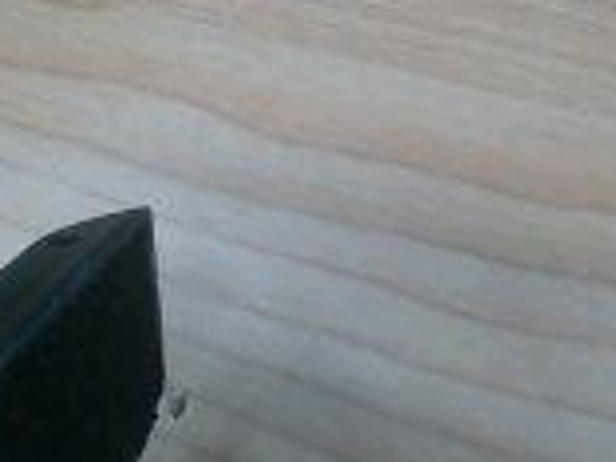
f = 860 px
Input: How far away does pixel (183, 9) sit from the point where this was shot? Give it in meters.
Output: About 0.152 m.
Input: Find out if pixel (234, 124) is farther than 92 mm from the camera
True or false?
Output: true
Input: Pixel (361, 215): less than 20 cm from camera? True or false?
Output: true
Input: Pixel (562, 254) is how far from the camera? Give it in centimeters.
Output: 12.1 cm from the camera.
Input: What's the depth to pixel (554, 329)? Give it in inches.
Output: Looks like 4.5 in.
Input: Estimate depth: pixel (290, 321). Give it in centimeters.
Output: 12.0 cm, roughly.
